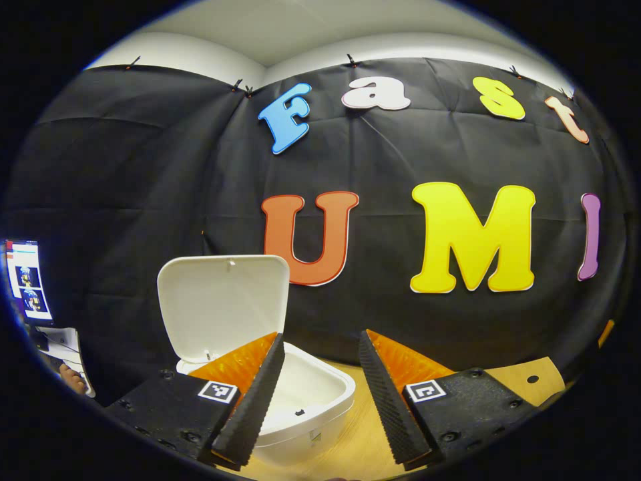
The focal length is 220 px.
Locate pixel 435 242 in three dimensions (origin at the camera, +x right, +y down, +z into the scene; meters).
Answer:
(0.268, 0.003, 0.446)

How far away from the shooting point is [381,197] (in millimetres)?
514

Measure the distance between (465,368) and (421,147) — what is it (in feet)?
2.363

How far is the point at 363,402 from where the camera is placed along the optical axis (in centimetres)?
38.9

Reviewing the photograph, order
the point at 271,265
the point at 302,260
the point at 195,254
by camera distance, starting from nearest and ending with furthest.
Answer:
the point at 271,265
the point at 302,260
the point at 195,254

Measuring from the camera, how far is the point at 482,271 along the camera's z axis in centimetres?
39.1

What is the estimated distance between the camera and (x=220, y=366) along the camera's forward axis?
0.274 feet

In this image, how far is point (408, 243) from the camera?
476 millimetres

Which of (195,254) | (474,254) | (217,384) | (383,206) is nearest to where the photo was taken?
(217,384)

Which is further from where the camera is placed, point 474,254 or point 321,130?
point 321,130

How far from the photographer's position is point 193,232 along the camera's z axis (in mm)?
700

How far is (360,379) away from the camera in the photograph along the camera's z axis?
0.502 metres

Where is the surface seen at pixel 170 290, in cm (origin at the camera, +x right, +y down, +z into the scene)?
(-17.6, 6.5, 19.9)

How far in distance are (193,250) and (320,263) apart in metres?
0.494

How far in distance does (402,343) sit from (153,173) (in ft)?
3.350

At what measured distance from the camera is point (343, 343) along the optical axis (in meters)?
0.545

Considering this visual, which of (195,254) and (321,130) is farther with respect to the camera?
(195,254)

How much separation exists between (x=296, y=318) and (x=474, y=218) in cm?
57.1

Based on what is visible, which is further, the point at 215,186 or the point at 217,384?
the point at 215,186

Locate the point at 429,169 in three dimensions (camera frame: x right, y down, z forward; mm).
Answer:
(275, -208, 465)

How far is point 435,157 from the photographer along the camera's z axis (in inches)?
18.07

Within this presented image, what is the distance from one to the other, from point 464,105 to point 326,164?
508 mm

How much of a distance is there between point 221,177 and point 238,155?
0.116 m
